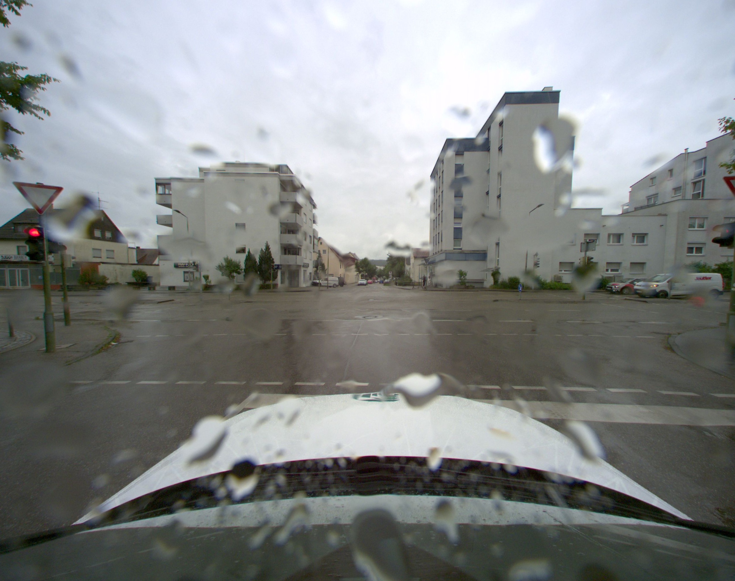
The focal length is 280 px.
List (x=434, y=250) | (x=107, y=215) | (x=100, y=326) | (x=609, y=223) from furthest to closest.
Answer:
1. (x=434, y=250)
2. (x=609, y=223)
3. (x=100, y=326)
4. (x=107, y=215)

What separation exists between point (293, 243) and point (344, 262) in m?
38.4

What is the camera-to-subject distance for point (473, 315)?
552 inches

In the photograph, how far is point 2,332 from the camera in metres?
10.1

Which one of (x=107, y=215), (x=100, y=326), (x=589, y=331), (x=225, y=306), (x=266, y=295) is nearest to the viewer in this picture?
(x=107, y=215)

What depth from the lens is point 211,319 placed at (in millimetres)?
13317

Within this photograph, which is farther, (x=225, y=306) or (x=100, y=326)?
(x=225, y=306)

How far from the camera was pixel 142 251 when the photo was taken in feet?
224

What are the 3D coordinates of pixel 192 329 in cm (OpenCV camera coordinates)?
(-709, 159, 1085)

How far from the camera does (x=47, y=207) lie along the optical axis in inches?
272

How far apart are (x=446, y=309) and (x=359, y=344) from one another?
32.2 feet

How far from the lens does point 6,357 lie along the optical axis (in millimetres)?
6560

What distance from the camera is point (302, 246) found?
134 ft

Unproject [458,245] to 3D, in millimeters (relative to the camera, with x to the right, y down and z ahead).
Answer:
(11648, -5791, 37407)

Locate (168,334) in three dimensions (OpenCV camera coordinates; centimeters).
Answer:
(-746, 164, 1002)

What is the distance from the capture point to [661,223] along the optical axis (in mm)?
31020

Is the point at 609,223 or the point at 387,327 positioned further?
the point at 609,223

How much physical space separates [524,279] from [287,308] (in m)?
27.1

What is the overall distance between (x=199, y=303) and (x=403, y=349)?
1897 cm

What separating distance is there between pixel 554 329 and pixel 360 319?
7.84 m

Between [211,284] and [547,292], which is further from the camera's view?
[211,284]

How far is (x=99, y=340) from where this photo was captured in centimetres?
860

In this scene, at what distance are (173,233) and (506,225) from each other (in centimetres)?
4304
